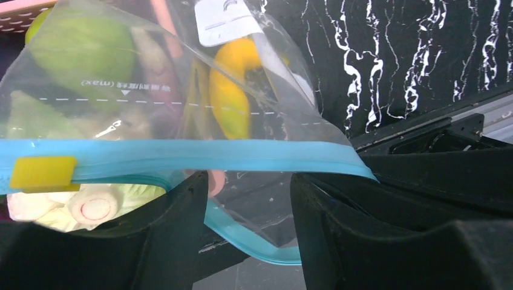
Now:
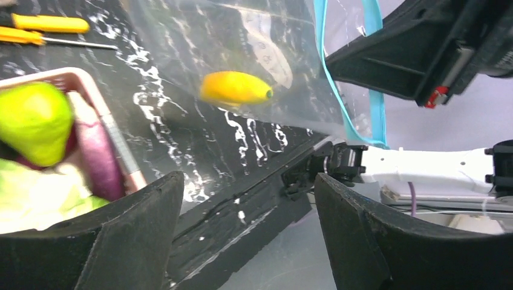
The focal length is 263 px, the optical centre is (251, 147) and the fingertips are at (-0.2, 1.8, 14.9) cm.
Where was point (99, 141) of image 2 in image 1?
[168, 93]
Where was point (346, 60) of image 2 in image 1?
out of view
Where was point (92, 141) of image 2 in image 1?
[160, 93]
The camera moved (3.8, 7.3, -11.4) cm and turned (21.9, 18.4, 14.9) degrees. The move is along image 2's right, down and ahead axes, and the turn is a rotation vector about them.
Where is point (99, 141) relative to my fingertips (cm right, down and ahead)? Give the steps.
Match in image 1: (168, 93)
Lens distortion: small
With the camera's turn undone = (168, 93) rotated by (-21.9, -18.4, -14.9) degrees = (59, 235)
Disparity in y = 235 - 141 = 94 px
Pixels from centre = 235 - 147 = 88 px
Depth = (focal length × move down - pixels from centre × move ahead) / disparity = (263 × 7.3 - 88 × (-11.4)) / 94 = (1919.9 - (-1003.2)) / 94 = 2923.1 / 94 = 31.1 cm
Right of the camera ≈ -18.2 cm
Down from the camera ≈ -0.8 cm
From the fingertips = (right, down, depth) - fingertips = (-18.2, -0.8, 31.1) - (-0.2, 1.8, 14.9) = (-18.0, -2.6, 16.2) cm
Between the fingers? no
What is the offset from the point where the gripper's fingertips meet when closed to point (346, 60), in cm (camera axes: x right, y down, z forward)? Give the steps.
Match in image 1: out of view, so can't triangulate
Depth ≈ 21.3 cm
Right of the camera ≈ 7.8 cm
Down from the camera ≈ -7.2 cm
From the fingertips = (right, down, depth) - fingertips = (7.8, -7.2, 21.3) - (-0.2, 1.8, 14.9) = (8.0, -9.0, 6.4) cm
Between the fingers? no
